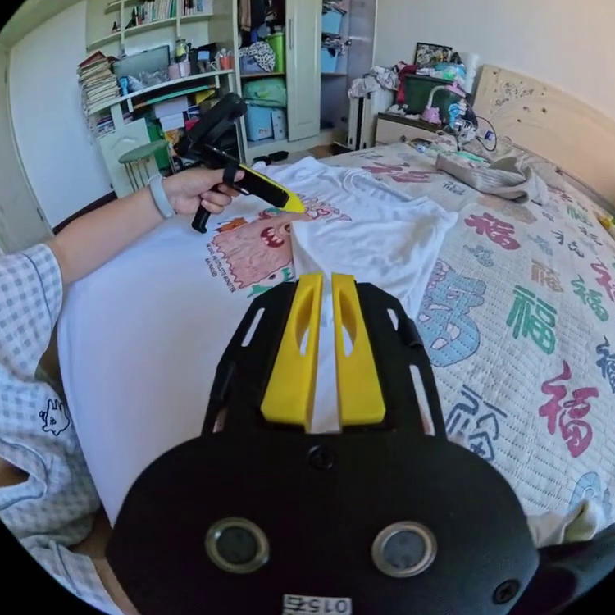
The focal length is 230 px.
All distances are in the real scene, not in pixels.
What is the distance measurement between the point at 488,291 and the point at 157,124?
288.8 cm

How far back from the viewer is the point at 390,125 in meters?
1.459

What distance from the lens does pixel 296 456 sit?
4.9 cm

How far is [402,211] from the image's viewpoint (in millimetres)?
448

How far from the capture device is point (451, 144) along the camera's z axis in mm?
993

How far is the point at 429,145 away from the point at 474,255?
3.130 feet

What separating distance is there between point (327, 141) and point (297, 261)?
296.8 cm

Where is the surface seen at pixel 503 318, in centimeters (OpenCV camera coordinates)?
(28.8, 2.5, 26.4)

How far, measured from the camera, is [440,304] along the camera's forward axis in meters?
0.292

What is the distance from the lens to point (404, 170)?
2.209ft

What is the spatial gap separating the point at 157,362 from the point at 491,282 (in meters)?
0.522

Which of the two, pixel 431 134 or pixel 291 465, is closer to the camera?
pixel 291 465

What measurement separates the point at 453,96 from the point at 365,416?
7.296 feet

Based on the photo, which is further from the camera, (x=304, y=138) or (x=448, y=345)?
(x=304, y=138)

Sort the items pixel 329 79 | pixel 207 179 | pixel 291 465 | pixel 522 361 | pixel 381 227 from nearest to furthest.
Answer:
1. pixel 291 465
2. pixel 522 361
3. pixel 207 179
4. pixel 381 227
5. pixel 329 79

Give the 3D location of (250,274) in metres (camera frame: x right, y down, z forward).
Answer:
(-0.090, -0.051, 0.352)

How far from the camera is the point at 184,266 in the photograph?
1.223 feet

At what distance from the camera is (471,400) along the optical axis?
21.0cm

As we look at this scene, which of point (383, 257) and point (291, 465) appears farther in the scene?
point (383, 257)

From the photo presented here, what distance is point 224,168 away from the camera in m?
0.303

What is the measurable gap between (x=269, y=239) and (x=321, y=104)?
310.9 cm

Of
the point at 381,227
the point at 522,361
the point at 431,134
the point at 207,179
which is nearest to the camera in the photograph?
the point at 522,361

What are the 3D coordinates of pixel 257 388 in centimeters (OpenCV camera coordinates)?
(-1.6, 2.5, 7.0)
